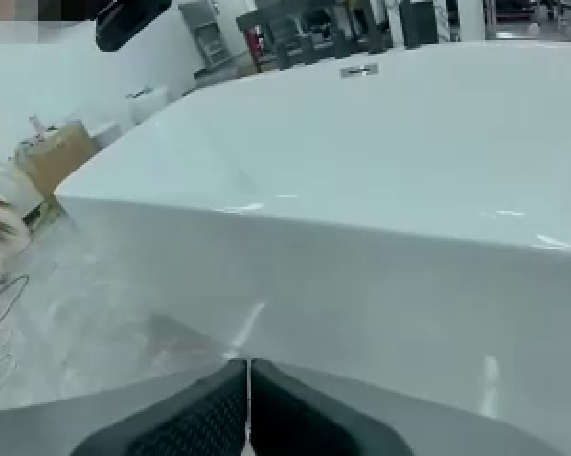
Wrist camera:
Prompt: Let me know how far beyond pixel (114, 62) pixel (165, 43) sits along the viewing direction. Use a full sentence.
Response: The depth of pixel (165, 43) minus the depth of pixel (114, 62) comes out to 57.0 cm.

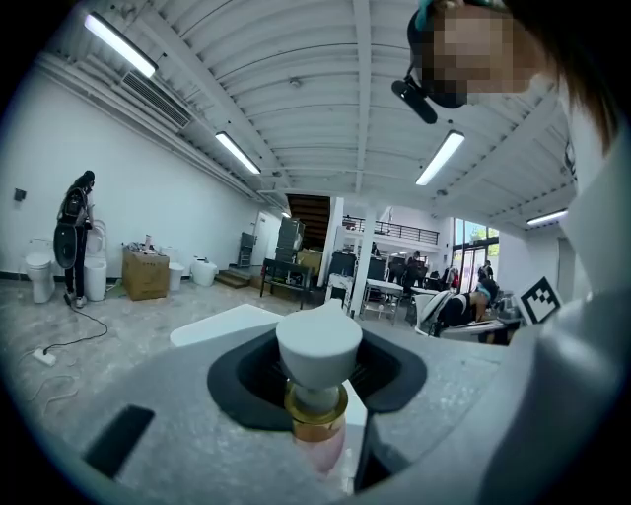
Prompt: Let me know how far beyond pixel (420, 329) pixel (289, 223) sits along the viewing direction. Use a full sentence.
Response: The depth of pixel (289, 223) minus the depth of pixel (420, 329) comes out to 270.1 cm.

